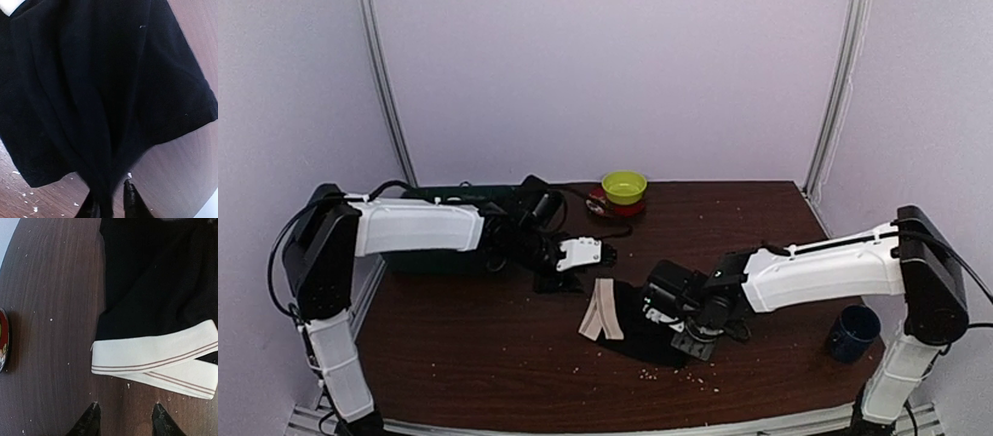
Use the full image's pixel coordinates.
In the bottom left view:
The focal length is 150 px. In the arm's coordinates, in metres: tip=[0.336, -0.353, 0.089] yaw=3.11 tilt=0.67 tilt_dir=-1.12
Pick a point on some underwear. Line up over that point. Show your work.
Underwear: at (170, 286)
Spot straight below the gripper: (149, 388)
Gap right in the image ≈ 0.028 m
Gap up in the image ≈ 0.118 m
Image right, in the arm's axes = (cos(yaw), sin(yaw)) = (cos(3.11), sin(3.11)) = (-1.000, 0.032)
Image up, in the arm's axes = (-sin(yaw), cos(yaw)) = (-0.032, -1.000)
Move = gap right · image right + gap up · image up = 0.028 · (-1.000, 0.032) + 0.118 · (-0.032, -1.000) = (-0.032, -0.117) m
Goal = tip + move = (0.336, -0.353) + (-0.032, -0.117) = (0.304, -0.470) m
Distance to move = √((-0.032)² + (-0.117)²) = 0.121 m
Lined up before the move (within 0.02 m)? 0.121 ≥ 0.02, so no
